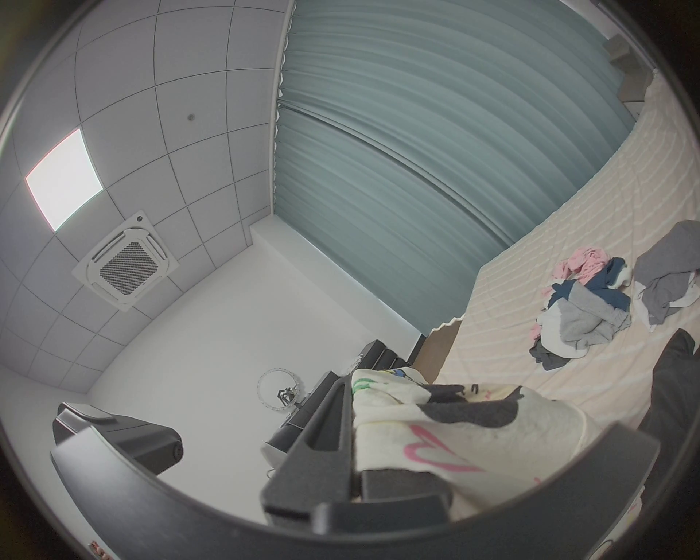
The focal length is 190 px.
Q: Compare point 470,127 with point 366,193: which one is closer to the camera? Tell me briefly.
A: For point 470,127 versus point 366,193, closer to the camera is point 470,127.
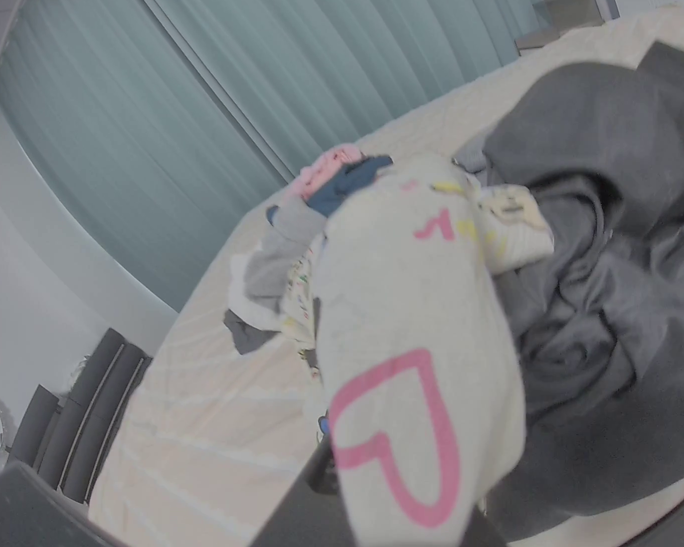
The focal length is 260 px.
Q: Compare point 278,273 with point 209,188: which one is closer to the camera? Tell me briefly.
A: For point 278,273 versus point 209,188, closer to the camera is point 278,273.
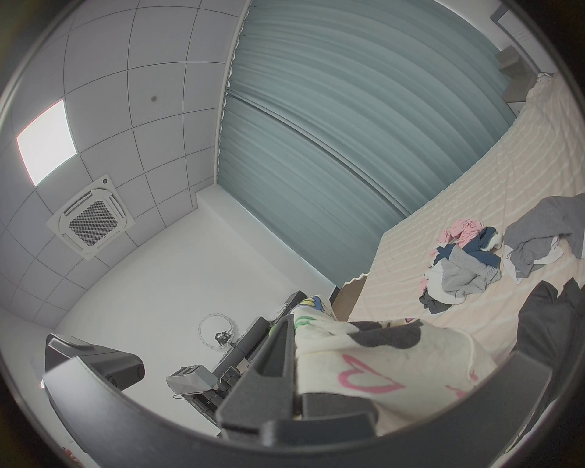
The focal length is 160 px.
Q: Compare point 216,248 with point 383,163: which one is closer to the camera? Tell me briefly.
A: For point 216,248 versus point 383,163, closer to the camera is point 383,163.
